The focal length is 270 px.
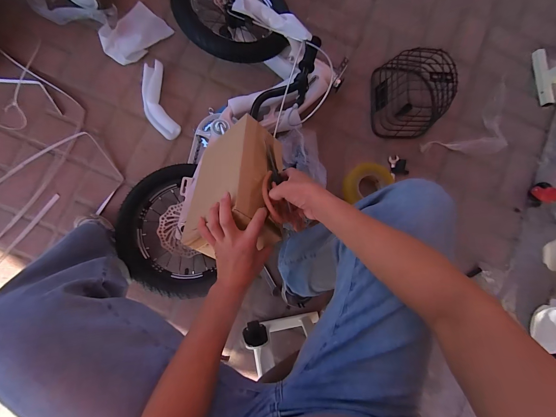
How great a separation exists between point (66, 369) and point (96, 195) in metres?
0.590

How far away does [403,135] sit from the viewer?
847mm

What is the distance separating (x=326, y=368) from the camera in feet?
1.292

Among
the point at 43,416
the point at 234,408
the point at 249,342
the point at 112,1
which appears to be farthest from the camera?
the point at 112,1

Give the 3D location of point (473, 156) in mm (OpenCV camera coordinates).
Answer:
(618, -165, 856)

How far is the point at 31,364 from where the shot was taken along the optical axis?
0.957 feet

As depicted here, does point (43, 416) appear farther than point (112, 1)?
No

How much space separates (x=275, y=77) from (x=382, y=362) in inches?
31.46

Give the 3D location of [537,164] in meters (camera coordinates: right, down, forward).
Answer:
(0.841, -0.142, 0.878)

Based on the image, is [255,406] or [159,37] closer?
[255,406]

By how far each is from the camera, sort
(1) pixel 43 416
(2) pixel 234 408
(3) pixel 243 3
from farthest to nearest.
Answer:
(3) pixel 243 3 > (2) pixel 234 408 > (1) pixel 43 416

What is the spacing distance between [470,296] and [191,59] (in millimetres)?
913

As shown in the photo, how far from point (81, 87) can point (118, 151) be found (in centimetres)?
22.4

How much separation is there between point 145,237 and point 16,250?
1.311ft

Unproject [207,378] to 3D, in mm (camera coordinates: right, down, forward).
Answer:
(-93, 223, 355)

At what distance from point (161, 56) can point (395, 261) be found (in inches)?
34.52

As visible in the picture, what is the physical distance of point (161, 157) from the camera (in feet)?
2.624

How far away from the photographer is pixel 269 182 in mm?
485

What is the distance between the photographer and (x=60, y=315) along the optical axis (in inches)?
12.63

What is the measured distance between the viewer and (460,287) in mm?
291

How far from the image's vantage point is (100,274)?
1.517 feet

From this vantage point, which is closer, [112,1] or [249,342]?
[249,342]

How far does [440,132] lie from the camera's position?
0.871 metres
